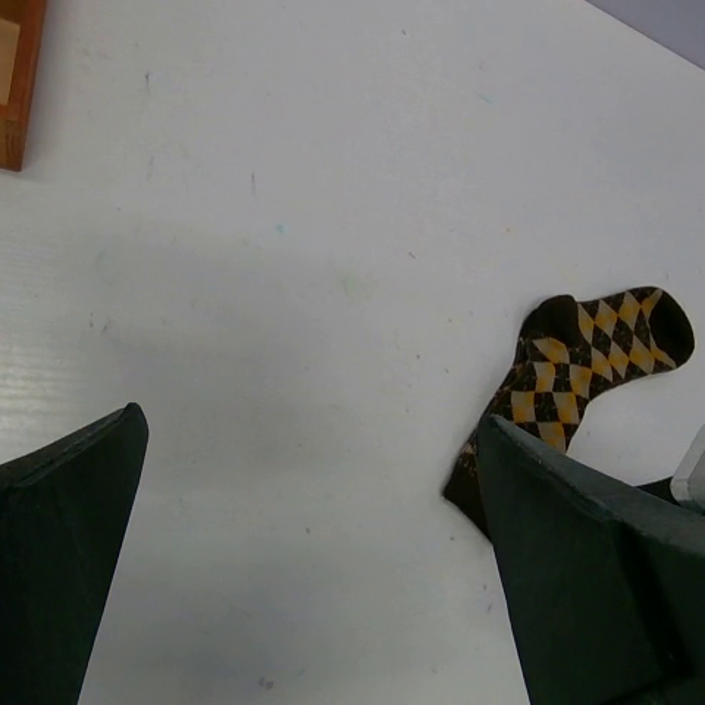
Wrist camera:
- What's the spacing between the jaw tips and the argyle sock in cm? Round it.
- 38 centimeters
